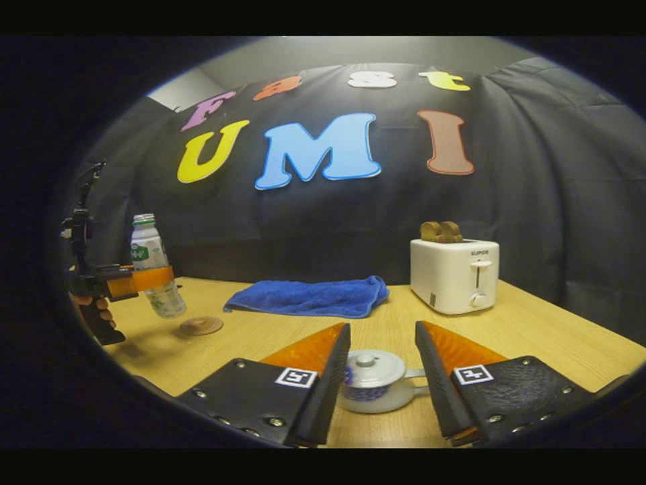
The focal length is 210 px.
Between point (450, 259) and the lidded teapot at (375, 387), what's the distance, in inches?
approx. 11.4in
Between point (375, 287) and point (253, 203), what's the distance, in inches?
approx. 18.6in
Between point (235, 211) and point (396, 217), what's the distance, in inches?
approx. 20.6in
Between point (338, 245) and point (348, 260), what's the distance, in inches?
approx. 2.2in
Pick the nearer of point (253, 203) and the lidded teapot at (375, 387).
the lidded teapot at (375, 387)
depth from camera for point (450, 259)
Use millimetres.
approx. 311mm
